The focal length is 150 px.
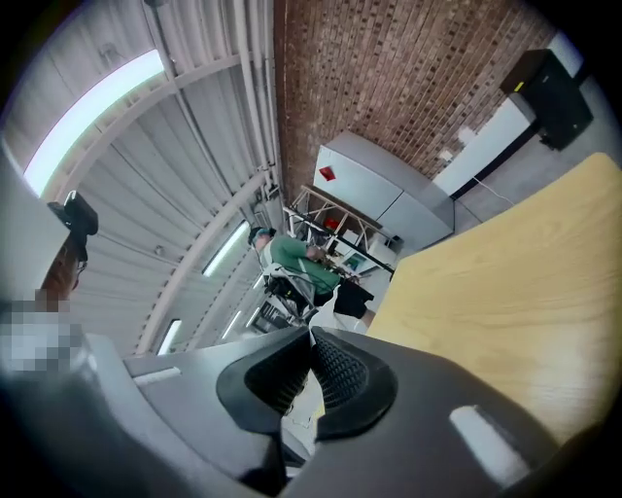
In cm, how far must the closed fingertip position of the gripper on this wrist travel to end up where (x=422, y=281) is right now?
36.0

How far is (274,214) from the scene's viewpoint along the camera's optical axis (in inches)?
135.54

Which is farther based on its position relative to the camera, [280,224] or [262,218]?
[280,224]

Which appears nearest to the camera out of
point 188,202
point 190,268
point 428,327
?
point 428,327

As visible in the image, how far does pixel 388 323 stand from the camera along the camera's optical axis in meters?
0.352

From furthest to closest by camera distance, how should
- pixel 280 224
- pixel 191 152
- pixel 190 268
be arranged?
pixel 280 224 > pixel 190 268 > pixel 191 152

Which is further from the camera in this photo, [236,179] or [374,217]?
[236,179]

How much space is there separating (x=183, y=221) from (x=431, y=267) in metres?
2.498

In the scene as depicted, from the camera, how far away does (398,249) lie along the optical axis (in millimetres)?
2063

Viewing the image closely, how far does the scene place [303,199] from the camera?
263.2 cm

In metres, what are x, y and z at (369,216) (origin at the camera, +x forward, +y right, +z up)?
(1.525, 0.636, 0.415)

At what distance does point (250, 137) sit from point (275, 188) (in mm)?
1029

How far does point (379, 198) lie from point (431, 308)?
1.273 m

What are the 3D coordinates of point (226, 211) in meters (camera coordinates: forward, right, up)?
(2.199, -1.415, 0.711)

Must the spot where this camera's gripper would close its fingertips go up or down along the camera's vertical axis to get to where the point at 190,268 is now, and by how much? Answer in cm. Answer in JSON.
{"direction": "down", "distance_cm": 18.1}

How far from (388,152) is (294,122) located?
4.069 ft

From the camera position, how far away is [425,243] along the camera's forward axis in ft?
4.456

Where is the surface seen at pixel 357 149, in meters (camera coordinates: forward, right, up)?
(1.184, 0.428, 0.992)

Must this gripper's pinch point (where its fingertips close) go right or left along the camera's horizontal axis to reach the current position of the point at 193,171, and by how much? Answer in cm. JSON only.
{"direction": "left", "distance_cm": 143.9}

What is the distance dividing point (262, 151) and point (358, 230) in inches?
80.17

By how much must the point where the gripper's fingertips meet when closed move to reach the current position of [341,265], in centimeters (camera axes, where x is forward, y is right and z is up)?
(292.2, 62.9, -17.5)

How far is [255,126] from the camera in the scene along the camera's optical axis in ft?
4.529

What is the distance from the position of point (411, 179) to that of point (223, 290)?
4.522 metres

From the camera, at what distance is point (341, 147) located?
1.161 metres

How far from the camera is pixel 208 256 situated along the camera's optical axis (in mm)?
2492

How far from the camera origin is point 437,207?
109.7 centimetres

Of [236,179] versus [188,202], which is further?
[236,179]
